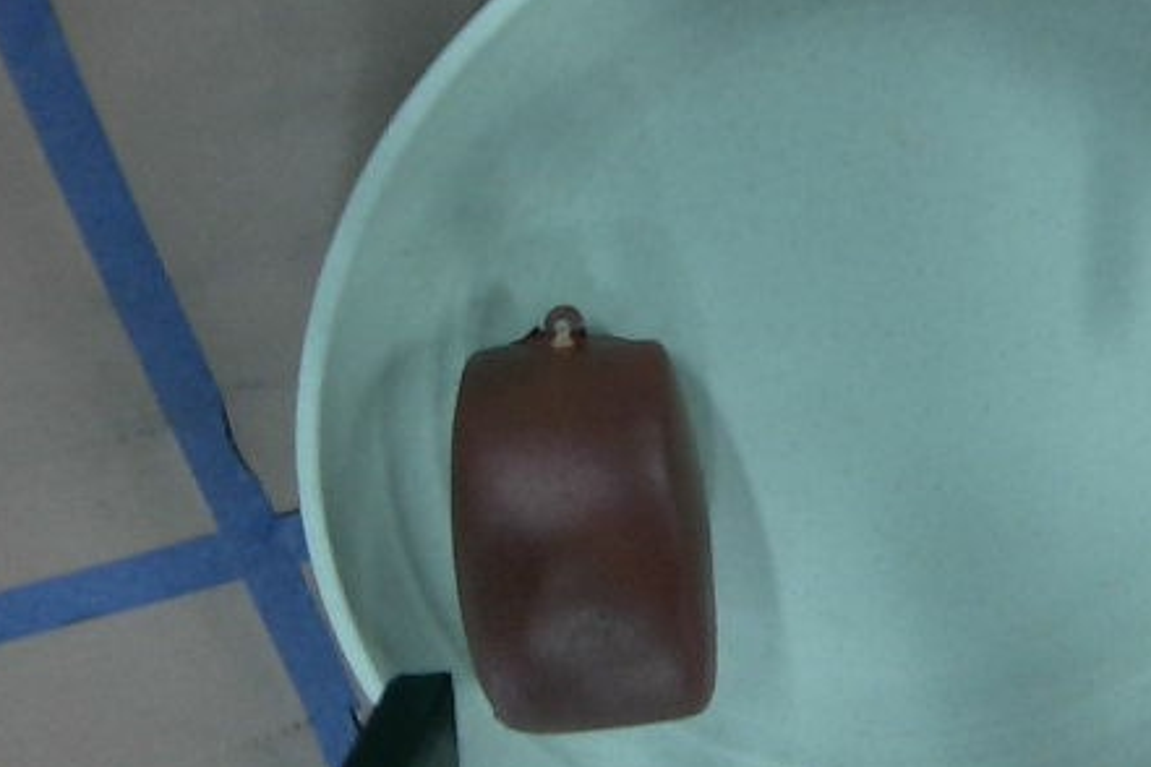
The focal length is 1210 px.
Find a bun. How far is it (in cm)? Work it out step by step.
Position in the image: (580, 538)
Endpoints: (563, 348), (598, 728)
Size in the image = sqrt((598 - 563)^2 + (728 - 348)^2) = 382 px
Real size: about 5.7 cm
Depth = focal length * real size / size in the image = 1210 * 5.7 / 382 = 18.1 cm
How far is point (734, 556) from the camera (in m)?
0.214
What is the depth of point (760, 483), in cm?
20.9
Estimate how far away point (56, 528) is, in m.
0.207
